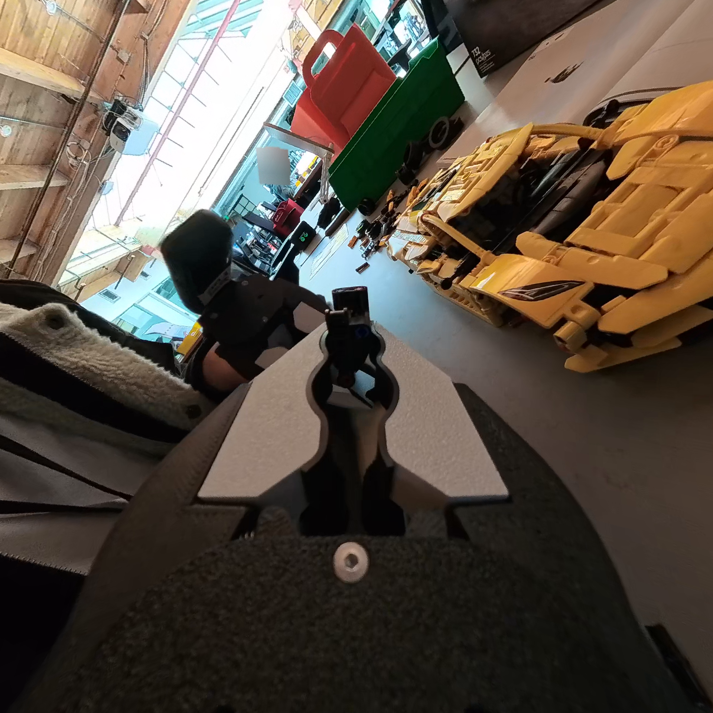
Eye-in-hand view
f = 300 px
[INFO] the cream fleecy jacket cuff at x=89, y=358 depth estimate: 11 in.
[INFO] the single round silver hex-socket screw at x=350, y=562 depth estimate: 2 in.
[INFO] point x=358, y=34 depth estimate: 36 in.
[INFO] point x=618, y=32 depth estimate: 10 in.
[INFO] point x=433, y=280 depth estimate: 10 in.
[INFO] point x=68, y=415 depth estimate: 11 in.
